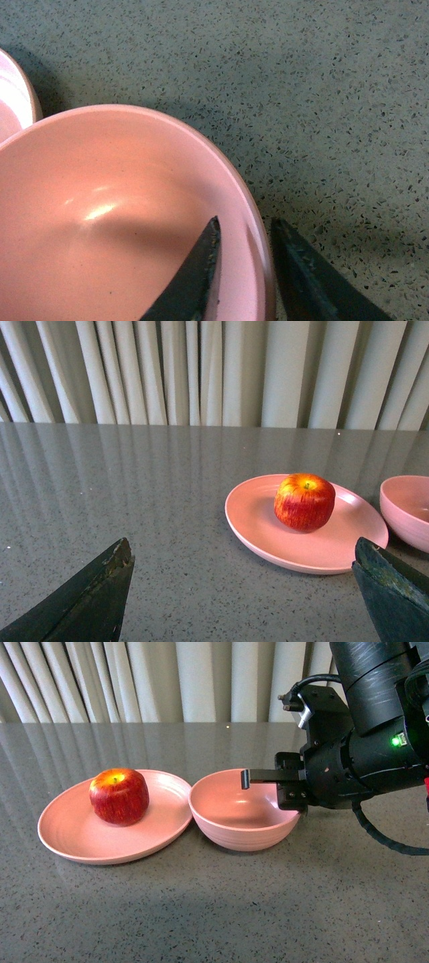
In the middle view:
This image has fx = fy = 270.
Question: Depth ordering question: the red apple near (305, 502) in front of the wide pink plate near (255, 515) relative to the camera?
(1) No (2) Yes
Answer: (2)

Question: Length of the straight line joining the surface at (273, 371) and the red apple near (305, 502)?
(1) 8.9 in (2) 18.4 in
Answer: (2)

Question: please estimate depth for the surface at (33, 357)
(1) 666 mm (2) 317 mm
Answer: (1)

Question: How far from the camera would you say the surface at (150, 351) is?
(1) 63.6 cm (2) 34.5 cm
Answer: (1)

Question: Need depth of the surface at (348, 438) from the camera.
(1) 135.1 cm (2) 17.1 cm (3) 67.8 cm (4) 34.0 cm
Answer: (3)

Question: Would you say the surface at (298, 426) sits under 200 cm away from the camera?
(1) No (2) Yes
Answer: (2)

